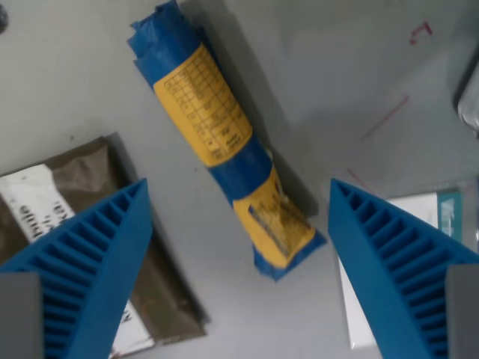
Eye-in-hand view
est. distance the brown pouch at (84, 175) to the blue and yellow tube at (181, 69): 3.6 inches
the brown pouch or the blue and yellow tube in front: The blue and yellow tube
